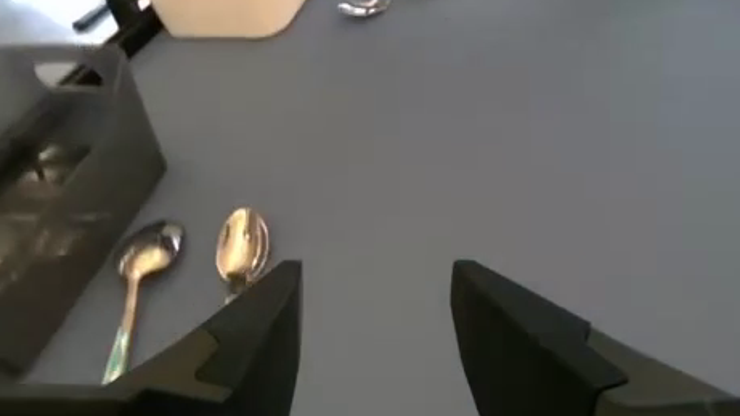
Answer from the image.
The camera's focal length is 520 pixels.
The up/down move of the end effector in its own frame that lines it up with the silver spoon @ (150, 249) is 7.3 cm down.
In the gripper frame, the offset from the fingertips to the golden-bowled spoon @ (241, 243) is 5.5 cm to the left, 6.2 cm down and 14.7 cm forward.
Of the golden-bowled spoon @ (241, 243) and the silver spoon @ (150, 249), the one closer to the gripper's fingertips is the golden-bowled spoon.
